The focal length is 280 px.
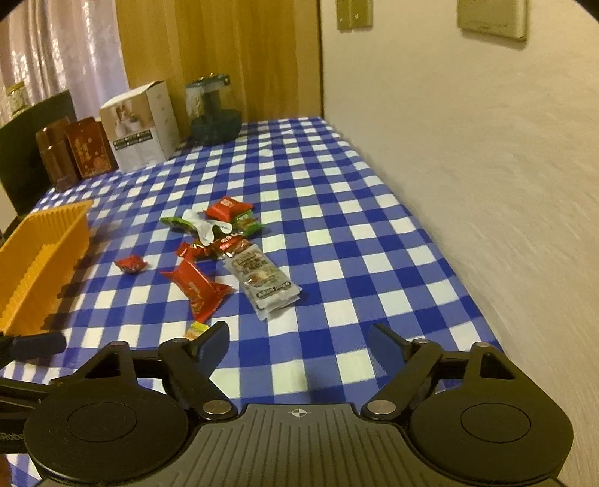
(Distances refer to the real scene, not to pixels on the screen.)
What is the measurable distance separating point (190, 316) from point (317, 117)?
64.6 centimetres

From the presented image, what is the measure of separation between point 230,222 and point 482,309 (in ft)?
1.024

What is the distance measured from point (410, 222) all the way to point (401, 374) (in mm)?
310

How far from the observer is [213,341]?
0.106 meters

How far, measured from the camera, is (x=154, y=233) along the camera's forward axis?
375 millimetres

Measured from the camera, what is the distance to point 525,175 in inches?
6.25

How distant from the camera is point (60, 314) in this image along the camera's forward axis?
0.881 ft

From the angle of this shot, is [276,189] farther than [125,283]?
Yes

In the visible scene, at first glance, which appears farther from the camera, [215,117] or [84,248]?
[215,117]

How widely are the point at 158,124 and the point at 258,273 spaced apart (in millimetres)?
490

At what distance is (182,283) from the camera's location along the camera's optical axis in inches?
9.97

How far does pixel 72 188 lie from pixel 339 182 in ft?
2.251

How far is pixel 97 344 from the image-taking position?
9.43 inches

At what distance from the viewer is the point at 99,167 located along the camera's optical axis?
1.855 feet

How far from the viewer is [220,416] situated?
54 mm

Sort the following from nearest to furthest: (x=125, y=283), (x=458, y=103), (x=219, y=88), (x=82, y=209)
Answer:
(x=458, y=103)
(x=125, y=283)
(x=82, y=209)
(x=219, y=88)

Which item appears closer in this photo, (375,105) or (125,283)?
(125,283)

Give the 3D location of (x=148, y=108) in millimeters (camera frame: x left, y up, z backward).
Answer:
(321, 323, -472)

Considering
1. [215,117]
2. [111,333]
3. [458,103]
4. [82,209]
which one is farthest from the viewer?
[215,117]

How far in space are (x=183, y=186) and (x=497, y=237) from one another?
19.07 inches

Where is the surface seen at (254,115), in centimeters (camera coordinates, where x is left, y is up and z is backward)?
(12.0, 38.7, -67.5)

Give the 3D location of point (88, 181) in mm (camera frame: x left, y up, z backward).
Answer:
(554, 205, -567)

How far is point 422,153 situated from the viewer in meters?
0.307
